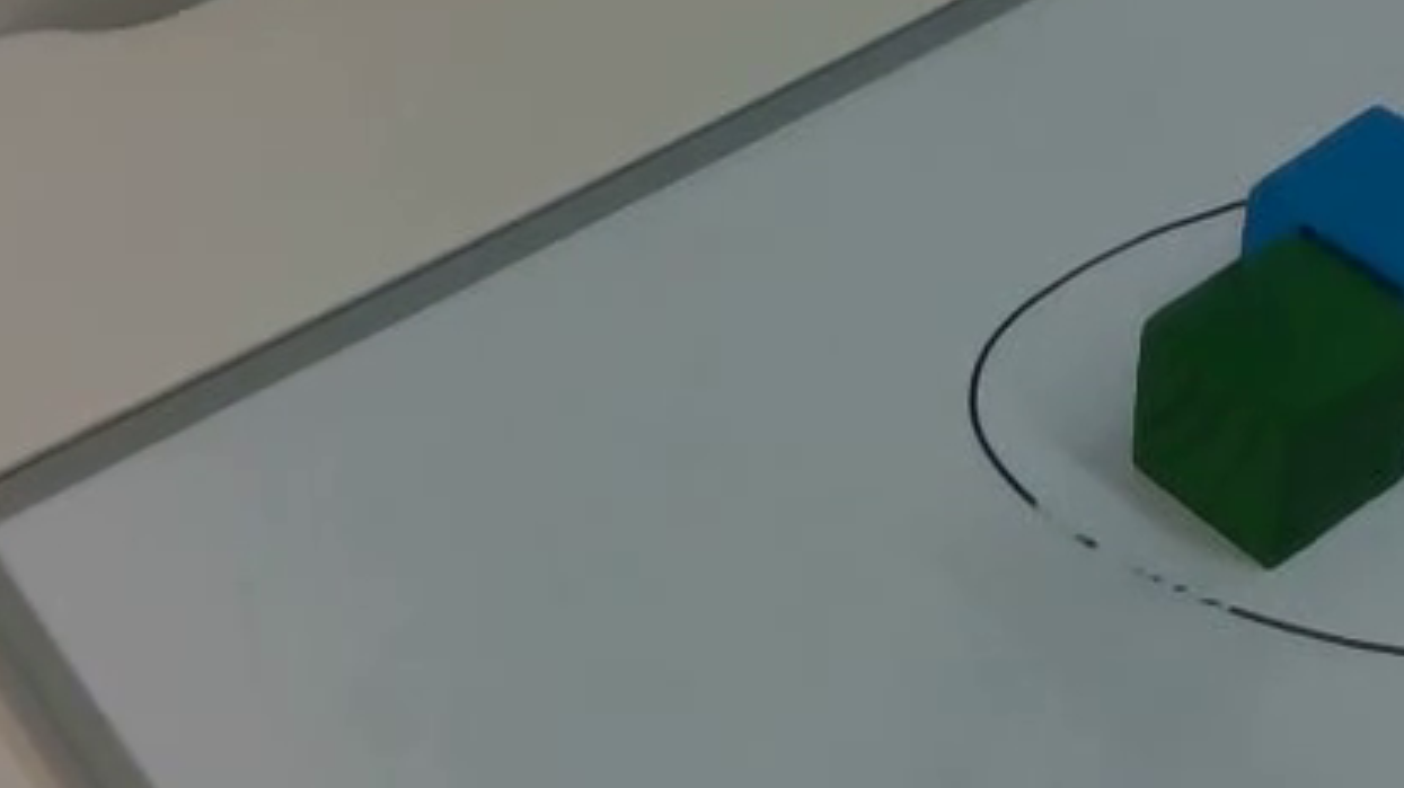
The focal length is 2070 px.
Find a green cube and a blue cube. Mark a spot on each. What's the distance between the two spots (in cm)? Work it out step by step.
Green cube: at (1283, 377), depth: about 47.2 cm
Blue cube: at (1388, 197), depth: about 50.6 cm
Difference across the image: about 5.8 cm
Depth difference = 50.6 - 47.2 = 3.4 cm
Straight-line distance = sqrt(difference across the image^2 + depth difference^2) = sqrt(5.8^2 + 3.4^2) = 6.7 cm
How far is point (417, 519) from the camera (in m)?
0.54
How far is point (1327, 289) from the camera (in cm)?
48.7
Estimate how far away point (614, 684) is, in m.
0.49
